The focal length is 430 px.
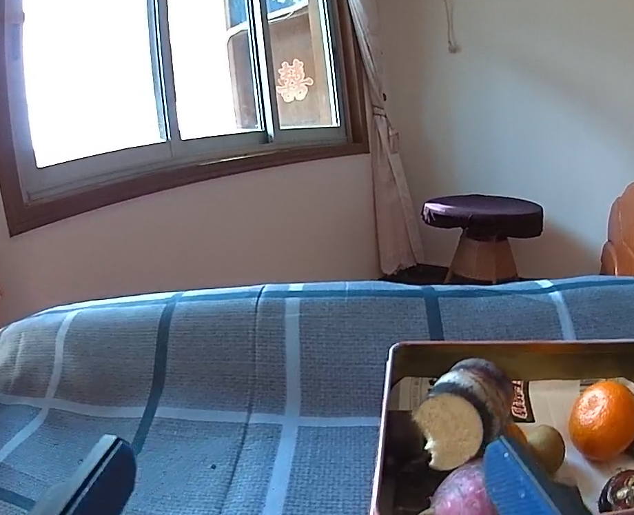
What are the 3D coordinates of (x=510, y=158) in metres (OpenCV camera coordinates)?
(1.093, -0.593, 2.182)

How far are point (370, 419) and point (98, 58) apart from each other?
136.4 centimetres

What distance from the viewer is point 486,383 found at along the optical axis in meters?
0.17

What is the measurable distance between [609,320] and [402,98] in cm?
238.2

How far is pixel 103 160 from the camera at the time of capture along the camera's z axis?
1.15 metres

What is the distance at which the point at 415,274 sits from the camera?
243.7cm

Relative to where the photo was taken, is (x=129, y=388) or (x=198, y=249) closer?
(x=129, y=388)

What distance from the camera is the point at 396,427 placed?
201mm

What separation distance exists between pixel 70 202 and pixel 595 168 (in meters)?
2.39

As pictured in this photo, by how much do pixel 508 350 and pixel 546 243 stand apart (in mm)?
2281

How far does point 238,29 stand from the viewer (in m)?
1.61

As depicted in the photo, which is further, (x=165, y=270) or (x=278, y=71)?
(x=278, y=71)

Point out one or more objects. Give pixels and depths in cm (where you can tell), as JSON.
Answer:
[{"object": "bench", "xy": [250, 371], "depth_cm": 29.6}, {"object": "window", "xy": [176, 48]}]

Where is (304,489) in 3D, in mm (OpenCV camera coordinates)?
(-7, 125, 204)

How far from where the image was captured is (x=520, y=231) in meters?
1.80

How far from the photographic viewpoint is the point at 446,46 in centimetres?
217.7

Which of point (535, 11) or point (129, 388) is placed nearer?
point (129, 388)

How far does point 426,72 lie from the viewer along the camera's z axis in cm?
228.7
